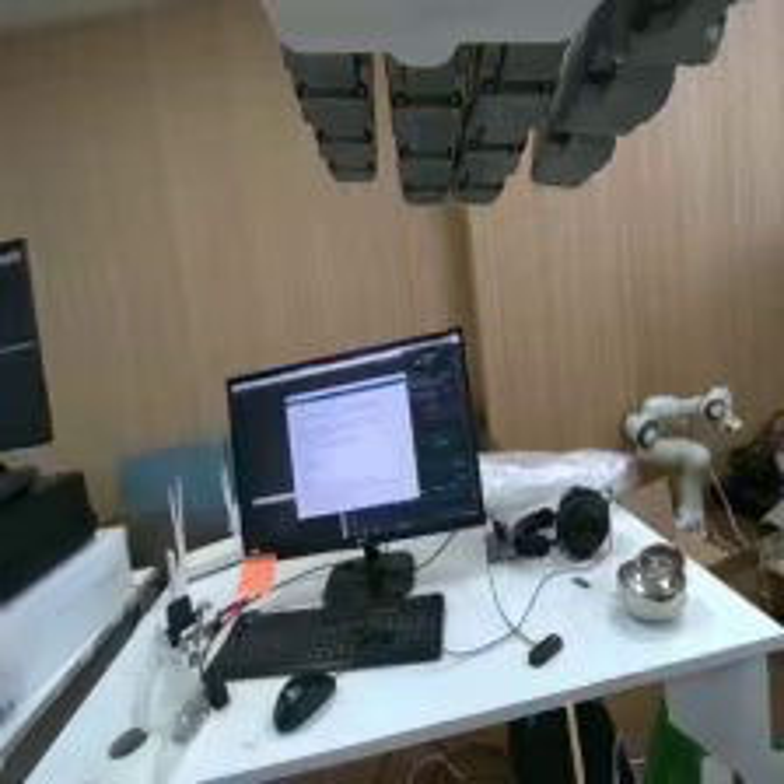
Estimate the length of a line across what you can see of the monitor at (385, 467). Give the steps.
Physical span ≈ 53.0 cm
Opposite edges: (235, 484), (475, 457)
Span in the image = √((475 − 235)² + (484 − 457)²) = 242 px
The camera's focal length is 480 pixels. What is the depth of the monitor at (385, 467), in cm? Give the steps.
Distance = focal length × physical span / span in the image = 480 × 53.0 / 242 = 105.1 cm
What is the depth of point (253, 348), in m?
2.69
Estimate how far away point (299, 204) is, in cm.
265.0
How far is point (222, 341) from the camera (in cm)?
266.9
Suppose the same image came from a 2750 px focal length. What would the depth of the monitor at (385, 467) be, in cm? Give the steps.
Distance = focal length × physical span / span in the image = 2750 × 53.0 / 242 = 602.3 cm
